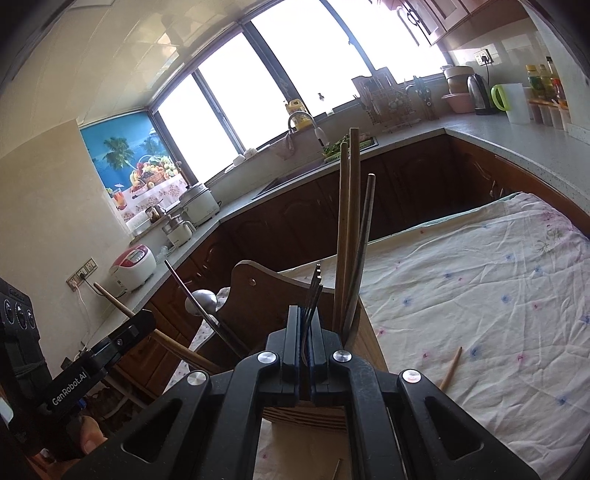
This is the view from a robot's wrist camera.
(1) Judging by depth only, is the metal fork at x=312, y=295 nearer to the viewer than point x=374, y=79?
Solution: Yes.
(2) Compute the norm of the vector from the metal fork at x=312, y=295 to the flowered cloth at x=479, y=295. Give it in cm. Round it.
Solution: 24 cm.
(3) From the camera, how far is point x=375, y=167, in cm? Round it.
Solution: 99 cm.
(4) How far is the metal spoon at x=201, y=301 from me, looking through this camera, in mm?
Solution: 211 mm.
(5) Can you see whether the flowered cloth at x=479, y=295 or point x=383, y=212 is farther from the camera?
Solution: Point x=383, y=212.
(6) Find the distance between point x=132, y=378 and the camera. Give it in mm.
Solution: 683 mm.
